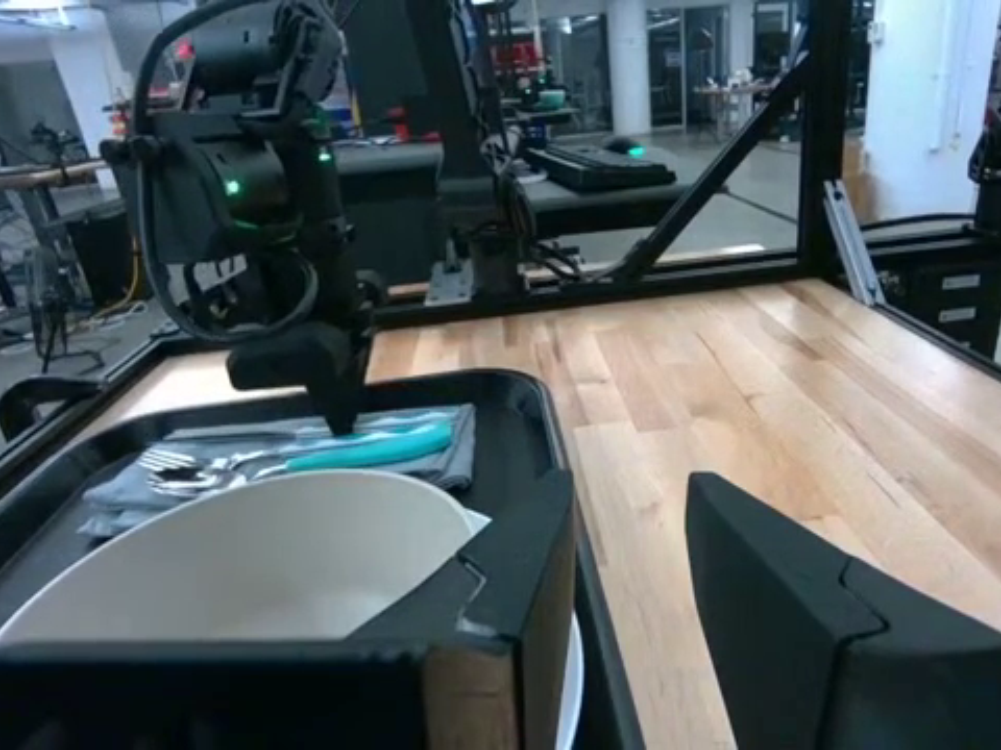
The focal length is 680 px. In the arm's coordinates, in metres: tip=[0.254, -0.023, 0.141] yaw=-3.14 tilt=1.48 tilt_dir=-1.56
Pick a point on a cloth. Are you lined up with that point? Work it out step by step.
Cloth: pixel (126, 503)
Going straight down, the gripper lands: below the image
Error right in the image ≈ -0.311 m
Error up in the image ≈ 0.261 m
Image right, in the arm's axes = (cos(yaw), sin(yaw)) = (cos(-3.14), sin(-3.14)) = (-1.000, -0.002)
Image up, in the arm's axes = (-sin(yaw), cos(yaw)) = (0.002, -1.000)
Move = error right × image right + error up × image up = -0.311 × (-1.000, -0.002) + 0.261 × (0.002, -1.000) = (0.312, -0.260) m
New position = tip + move = (0.254, -0.023) + (0.312, -0.260) = (0.566, -0.283) m
Length of the move = √(0.312² + (-0.260)²) = 0.406 m
Lined up (within 0.02 m)? 0.406 ≥ 0.02, so no
